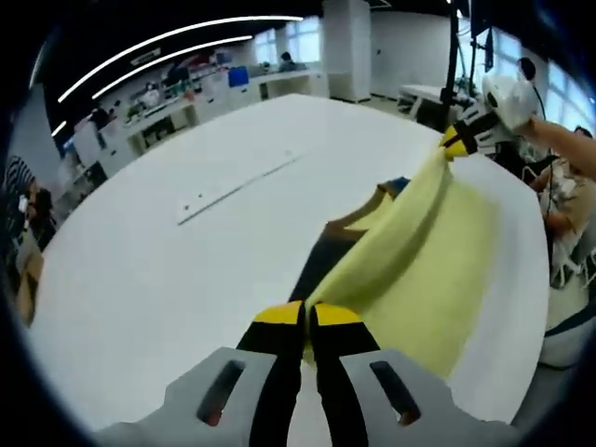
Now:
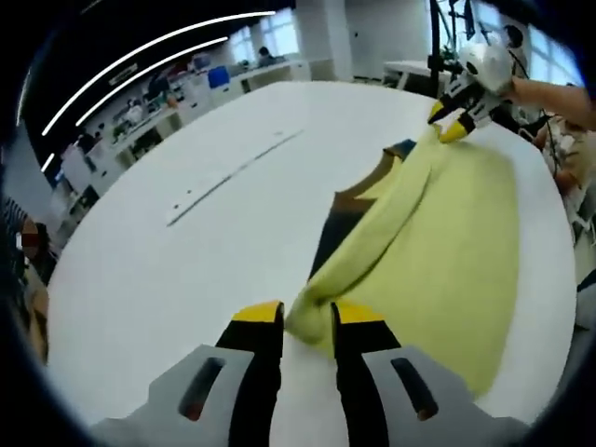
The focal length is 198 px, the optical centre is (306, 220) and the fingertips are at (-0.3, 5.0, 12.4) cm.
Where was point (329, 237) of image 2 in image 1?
[317, 261]
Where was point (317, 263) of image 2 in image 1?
[300, 284]
